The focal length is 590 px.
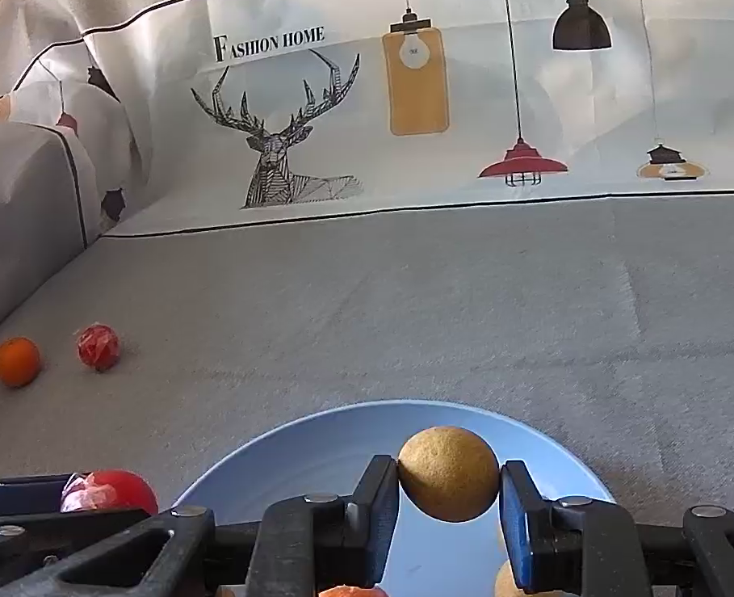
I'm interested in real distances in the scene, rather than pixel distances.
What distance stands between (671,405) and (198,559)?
0.267m

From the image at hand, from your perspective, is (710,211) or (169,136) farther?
(169,136)

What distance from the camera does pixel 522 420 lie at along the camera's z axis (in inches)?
11.65

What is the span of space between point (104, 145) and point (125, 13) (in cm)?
16.4

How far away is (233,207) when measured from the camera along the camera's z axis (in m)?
0.609

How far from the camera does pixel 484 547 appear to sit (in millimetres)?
234

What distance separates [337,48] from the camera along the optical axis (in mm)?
601

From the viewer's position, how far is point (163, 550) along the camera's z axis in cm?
8.2

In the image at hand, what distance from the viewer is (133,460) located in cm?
32.8

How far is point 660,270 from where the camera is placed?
0.376m

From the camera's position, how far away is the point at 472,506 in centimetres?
12.3

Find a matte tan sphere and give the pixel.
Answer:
(448, 472)

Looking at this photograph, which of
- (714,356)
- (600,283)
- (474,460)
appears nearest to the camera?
(474,460)

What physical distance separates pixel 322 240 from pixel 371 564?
1.404ft

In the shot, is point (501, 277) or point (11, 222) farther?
point (11, 222)

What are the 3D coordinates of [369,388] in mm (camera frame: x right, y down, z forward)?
(1, 51, 343)

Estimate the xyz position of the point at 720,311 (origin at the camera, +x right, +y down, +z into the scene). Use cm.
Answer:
(21.6, 0.6, 32.8)

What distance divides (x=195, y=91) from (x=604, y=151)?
0.447 m
